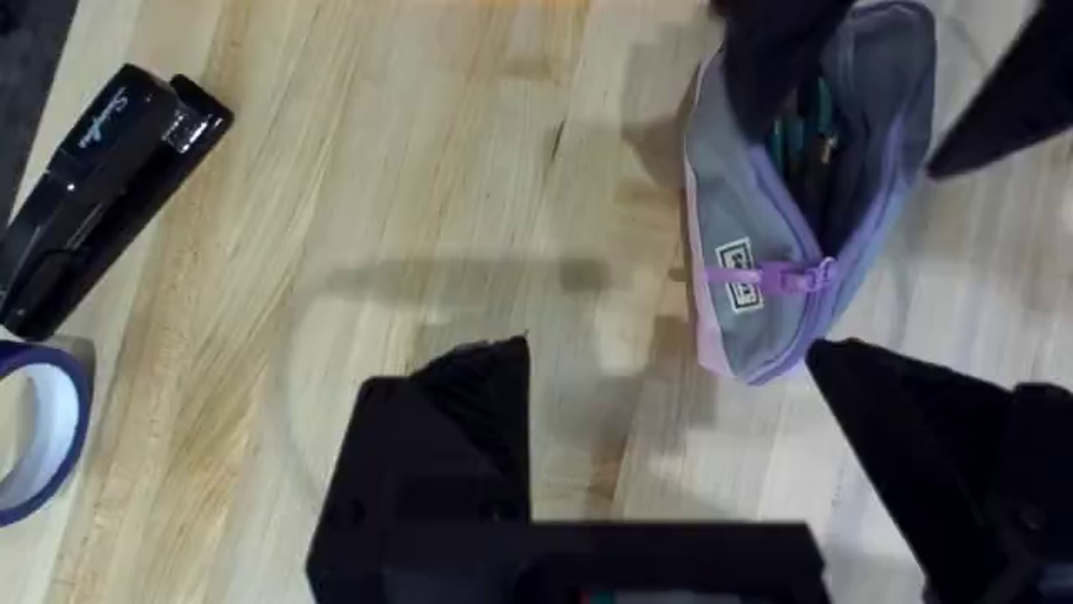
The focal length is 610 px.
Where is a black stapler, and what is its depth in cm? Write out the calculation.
Pixel: (155, 123)
Edges: (50, 160), (135, 234)
Size in pixels = √((135 − 50)² + (234 − 160)²) = 113 px
True size ≈ 6.1 cm
Depth = focal length × true size ÷ size in pixels = 610 × 6.1 ÷ 113 = 32.9 cm
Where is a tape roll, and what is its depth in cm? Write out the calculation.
Pixel: (57, 374)
Edges: (46, 346), (46, 500)
Size in pixels = 500 − 346 = 154 px
True size ≈ 9.0 cm
Depth = focal length × true size ÷ size in pixels = 610 × 9.0 ÷ 154 = 35.6 cm
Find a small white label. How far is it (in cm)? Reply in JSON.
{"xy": [735, 252], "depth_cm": 34.1}
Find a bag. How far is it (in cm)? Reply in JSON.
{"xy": [773, 286], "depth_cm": 31.6}
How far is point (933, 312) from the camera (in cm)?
39.9
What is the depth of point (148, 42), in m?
0.387
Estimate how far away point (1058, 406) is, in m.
0.156
